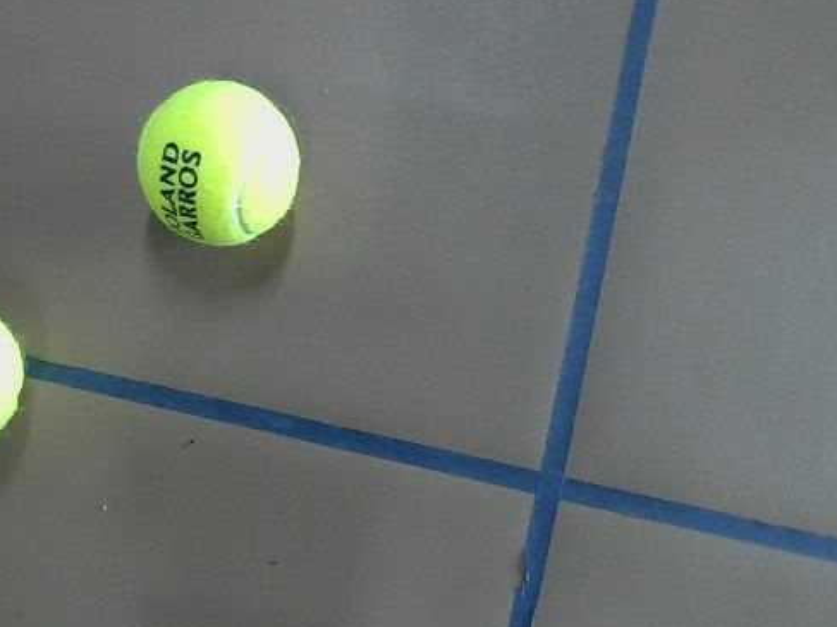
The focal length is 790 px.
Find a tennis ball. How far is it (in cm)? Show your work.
Location: (217, 145)
Edge pixels: (218, 81), (218, 244)
Span in the image = 244 - 81 = 163 px
True span ~ 6.5 cm
Depth = focal length * true span / span in the image = 790 * 6.5 / 163 = 31.5 cm
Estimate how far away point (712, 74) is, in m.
0.36
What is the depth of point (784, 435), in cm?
33.8
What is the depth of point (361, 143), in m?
0.37
